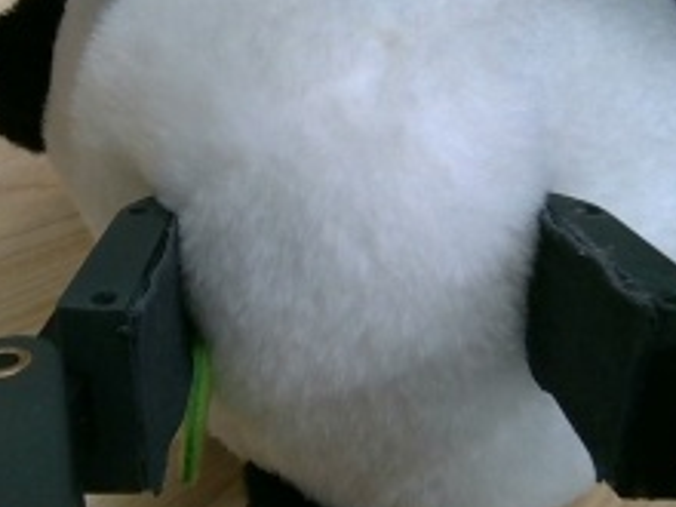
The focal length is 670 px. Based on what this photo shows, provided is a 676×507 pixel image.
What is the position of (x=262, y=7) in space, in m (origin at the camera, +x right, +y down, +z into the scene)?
(-0.010, -0.033, 0.088)

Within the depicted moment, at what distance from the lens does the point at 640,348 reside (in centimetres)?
6.8

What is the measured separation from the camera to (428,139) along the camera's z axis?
0.084 m

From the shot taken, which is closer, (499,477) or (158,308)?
(158,308)

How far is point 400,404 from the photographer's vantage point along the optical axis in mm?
88

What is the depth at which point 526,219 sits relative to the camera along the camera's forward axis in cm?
8.9

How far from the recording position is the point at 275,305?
84 mm

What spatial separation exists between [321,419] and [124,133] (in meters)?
0.047

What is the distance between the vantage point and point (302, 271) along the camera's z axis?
0.272ft

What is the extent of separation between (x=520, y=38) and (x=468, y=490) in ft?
0.208

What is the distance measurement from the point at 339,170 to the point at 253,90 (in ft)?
0.051

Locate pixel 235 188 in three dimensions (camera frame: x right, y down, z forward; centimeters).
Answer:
(-1.3, -0.8, 8.4)

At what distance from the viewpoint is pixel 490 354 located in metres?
0.089

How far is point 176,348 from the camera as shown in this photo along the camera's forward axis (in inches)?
3.33

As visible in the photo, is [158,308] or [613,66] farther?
[613,66]

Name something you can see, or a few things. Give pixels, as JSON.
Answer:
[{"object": "black ear", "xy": [19, 62]}]
